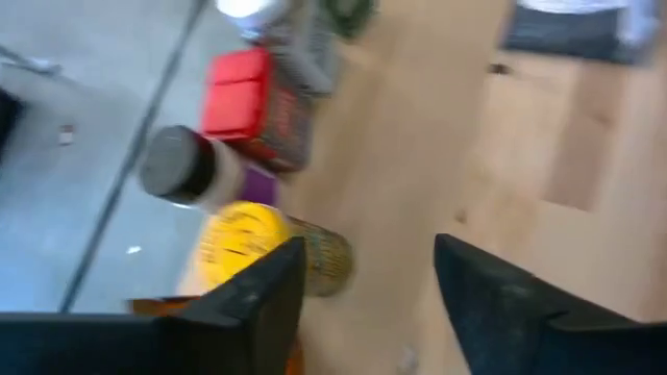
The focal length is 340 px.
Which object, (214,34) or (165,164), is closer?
(165,164)

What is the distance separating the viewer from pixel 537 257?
0.33m

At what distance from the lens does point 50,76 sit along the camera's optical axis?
230.2 centimetres

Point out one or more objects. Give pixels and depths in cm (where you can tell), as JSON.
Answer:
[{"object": "red-topped tin", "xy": [242, 80], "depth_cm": 22.1}, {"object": "yellow-lidded jar", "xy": [242, 242]}]

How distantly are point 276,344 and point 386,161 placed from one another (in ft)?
0.64

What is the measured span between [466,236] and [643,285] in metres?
0.15

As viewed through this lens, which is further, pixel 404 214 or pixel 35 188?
pixel 35 188

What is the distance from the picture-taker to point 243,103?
21.5cm

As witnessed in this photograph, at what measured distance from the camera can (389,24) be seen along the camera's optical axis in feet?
0.94

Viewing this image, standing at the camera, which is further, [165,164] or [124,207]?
[124,207]

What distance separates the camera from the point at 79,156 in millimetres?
1955

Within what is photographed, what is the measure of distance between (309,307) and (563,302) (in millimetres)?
209

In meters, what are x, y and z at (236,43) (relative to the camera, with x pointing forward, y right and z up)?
(1.743, -0.518, 0.763)

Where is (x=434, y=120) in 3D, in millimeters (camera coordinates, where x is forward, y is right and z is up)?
(251, 73, 52)

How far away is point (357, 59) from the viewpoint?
0.940 ft

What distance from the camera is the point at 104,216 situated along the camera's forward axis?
1.75m

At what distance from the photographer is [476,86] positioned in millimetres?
246

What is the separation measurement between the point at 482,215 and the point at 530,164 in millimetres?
74
